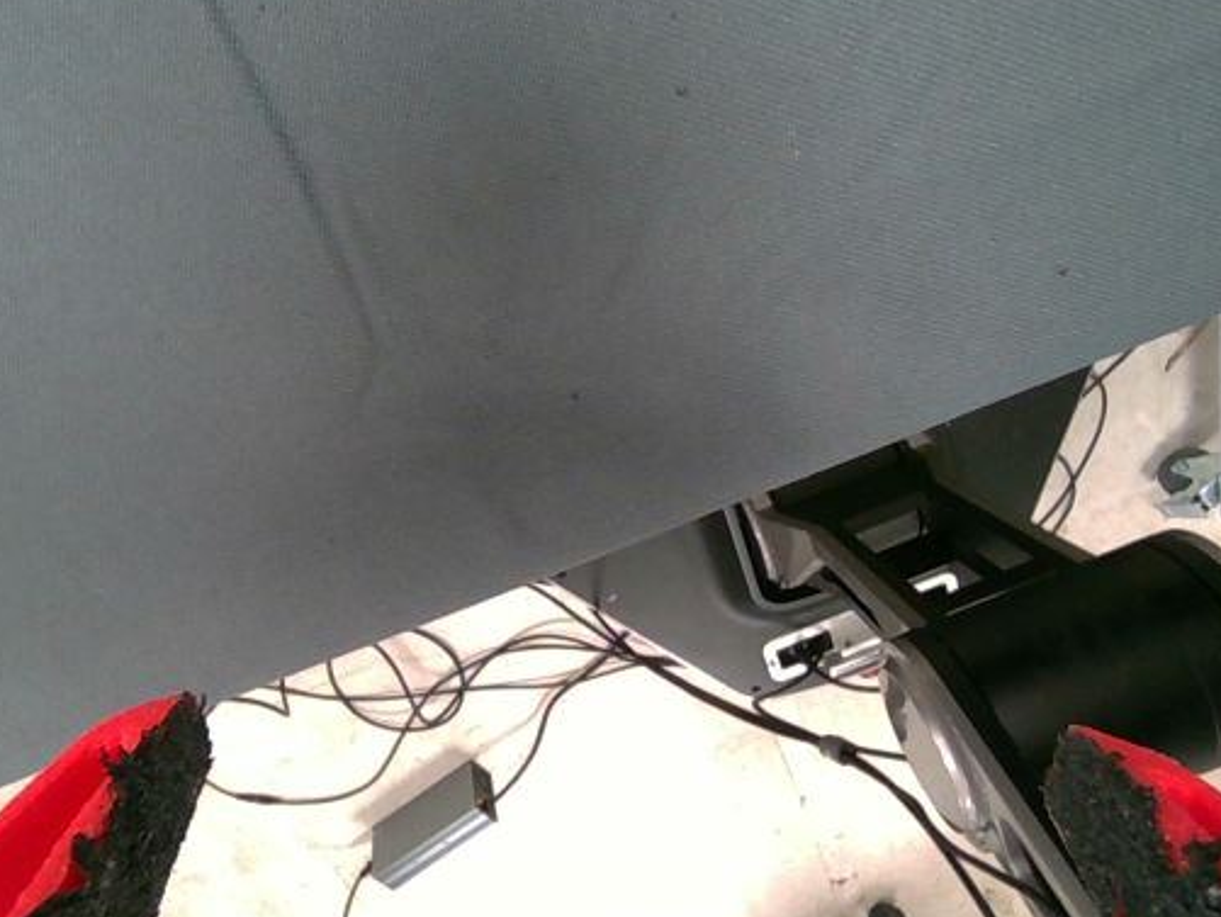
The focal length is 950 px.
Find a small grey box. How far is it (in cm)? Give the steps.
Location: (431, 818)
Edge pixels: (413, 799), (447, 849)
Apparent span = √((447 - 413)² + (849 - 799)²) = 60 px
Actual span ≈ 9.4 cm
Depth = focal length × actual span / apparent span = 950 × 9.4 / 60 = 148.8 cm
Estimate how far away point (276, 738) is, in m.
1.386
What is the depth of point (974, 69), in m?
0.179
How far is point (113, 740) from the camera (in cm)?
8.2
